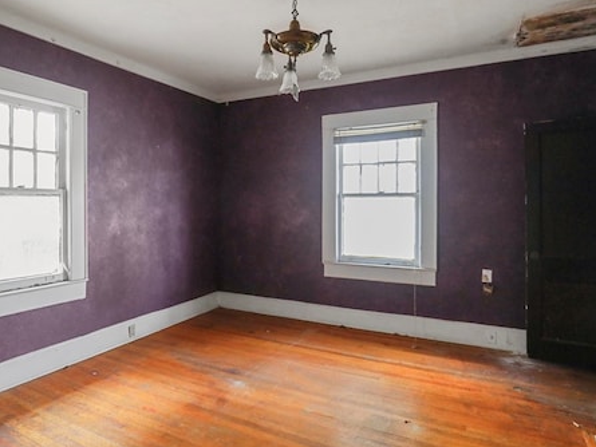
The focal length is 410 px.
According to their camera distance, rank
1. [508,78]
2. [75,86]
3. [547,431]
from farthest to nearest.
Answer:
[508,78] > [75,86] > [547,431]

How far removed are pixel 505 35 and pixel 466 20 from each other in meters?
0.51

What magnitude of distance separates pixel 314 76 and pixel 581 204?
269 cm

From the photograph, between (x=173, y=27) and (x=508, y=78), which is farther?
(x=508, y=78)

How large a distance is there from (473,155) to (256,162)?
233 centimetres

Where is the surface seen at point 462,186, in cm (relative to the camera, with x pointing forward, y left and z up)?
(406, -154, 36)

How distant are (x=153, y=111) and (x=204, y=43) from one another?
3.46 ft

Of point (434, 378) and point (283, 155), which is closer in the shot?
point (434, 378)

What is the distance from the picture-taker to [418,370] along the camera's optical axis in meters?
3.50

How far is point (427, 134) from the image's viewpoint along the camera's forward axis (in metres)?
4.14

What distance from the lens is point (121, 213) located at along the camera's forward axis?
3.76 meters

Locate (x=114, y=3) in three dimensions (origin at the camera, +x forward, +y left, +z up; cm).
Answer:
(261, 126, 151)

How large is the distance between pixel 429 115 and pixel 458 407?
258 centimetres

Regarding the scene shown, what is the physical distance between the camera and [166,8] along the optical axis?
8.96 feet

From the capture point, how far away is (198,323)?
14.9ft

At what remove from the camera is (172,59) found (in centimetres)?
376

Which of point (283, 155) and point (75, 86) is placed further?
point (283, 155)

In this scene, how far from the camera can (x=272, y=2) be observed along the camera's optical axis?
8.81 feet

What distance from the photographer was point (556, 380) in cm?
336

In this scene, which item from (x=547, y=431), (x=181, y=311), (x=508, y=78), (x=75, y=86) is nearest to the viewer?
(x=547, y=431)

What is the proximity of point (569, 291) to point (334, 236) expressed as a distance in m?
2.08

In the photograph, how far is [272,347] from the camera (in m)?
3.90

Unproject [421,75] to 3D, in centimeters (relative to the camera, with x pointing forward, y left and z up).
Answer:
(413, -120, 147)
